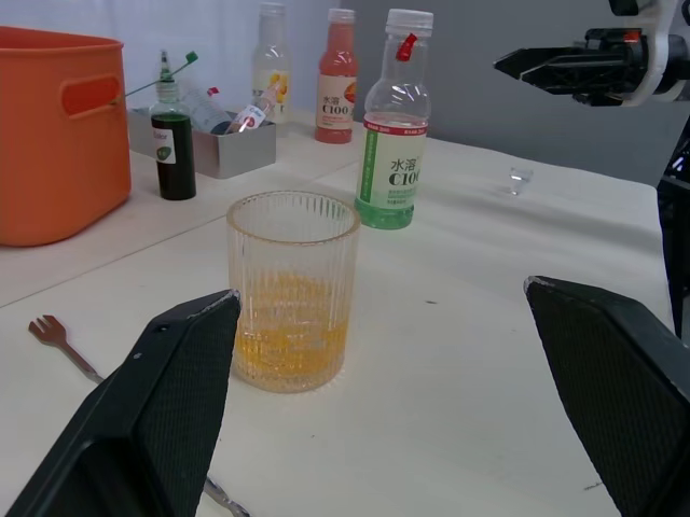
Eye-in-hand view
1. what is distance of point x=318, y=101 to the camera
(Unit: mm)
~689 millimeters
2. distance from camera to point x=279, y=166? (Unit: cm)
~58.0 centimeters
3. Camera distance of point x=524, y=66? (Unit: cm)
~38.1 centimeters
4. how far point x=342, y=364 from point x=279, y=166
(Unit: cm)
~38.7 centimeters
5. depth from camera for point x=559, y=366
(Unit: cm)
~8.8 centimeters
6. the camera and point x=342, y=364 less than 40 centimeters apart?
yes
